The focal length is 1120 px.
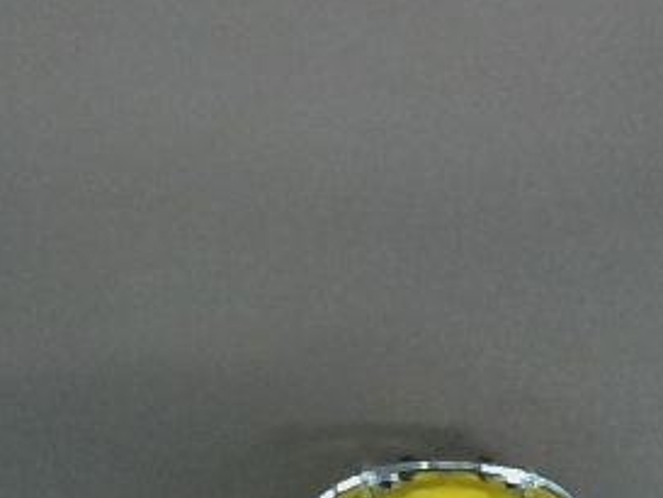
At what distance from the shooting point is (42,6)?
0.188 metres

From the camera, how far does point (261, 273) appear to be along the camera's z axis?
18.6 cm

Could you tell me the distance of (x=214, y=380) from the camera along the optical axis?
186mm

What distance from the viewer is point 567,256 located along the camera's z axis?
0.183 metres

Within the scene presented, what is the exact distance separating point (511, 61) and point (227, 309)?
0.062 m

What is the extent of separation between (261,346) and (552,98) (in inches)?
2.48

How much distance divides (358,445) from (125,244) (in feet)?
0.165

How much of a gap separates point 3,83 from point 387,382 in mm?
79

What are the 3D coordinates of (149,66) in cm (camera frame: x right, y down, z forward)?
(-3.0, -3.0, 18.7)

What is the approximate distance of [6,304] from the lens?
188 mm

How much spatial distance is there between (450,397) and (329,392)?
0.065 feet

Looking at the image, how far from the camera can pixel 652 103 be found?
0.182 m

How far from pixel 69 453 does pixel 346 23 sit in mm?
83

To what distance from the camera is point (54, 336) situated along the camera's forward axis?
187mm

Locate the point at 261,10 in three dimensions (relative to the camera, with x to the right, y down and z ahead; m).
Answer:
(-0.012, -0.039, 0.186)

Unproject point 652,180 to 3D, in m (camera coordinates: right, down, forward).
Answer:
(0.053, -0.011, 0.182)

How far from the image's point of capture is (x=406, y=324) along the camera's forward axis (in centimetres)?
18.5

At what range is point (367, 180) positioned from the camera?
0.185 metres
